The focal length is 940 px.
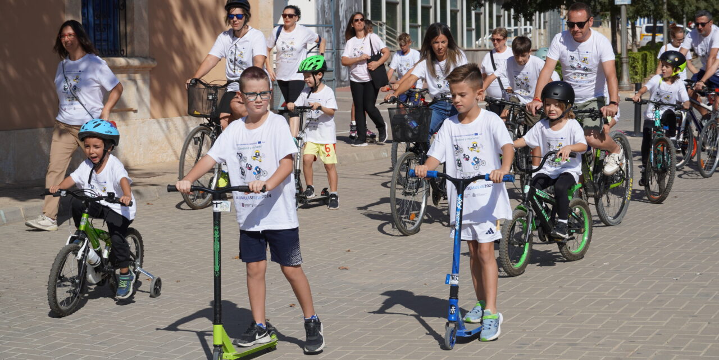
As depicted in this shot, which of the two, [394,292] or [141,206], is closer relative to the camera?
[394,292]

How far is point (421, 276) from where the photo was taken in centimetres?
741

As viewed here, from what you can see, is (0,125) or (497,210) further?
(0,125)

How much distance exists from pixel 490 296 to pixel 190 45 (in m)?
9.37

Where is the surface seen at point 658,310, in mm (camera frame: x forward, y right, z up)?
(6145, 1951, -848)

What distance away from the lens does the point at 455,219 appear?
5.61m

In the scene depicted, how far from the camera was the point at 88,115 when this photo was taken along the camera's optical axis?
898cm

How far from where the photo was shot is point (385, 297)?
6.77 m

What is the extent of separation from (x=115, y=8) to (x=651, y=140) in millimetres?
7286

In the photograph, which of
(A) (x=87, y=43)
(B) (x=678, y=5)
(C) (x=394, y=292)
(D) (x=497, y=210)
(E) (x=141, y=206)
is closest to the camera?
(D) (x=497, y=210)

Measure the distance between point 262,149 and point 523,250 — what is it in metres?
2.76

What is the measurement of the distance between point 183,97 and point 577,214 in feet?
25.3

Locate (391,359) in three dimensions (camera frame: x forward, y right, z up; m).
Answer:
(5.34, 0.18, -1.01)

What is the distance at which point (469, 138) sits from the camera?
5824mm

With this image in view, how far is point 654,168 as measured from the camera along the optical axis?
1056 centimetres

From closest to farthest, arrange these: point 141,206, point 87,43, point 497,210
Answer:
1. point 497,210
2. point 87,43
3. point 141,206

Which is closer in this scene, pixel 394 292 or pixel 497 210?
pixel 497 210

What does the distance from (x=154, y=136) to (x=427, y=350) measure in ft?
28.2

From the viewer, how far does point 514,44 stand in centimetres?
1085

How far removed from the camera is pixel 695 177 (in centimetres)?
1248

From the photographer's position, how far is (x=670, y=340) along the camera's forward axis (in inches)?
215

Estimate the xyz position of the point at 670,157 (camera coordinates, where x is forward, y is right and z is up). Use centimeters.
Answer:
(1063, 351, 25)

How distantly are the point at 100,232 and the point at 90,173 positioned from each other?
437mm
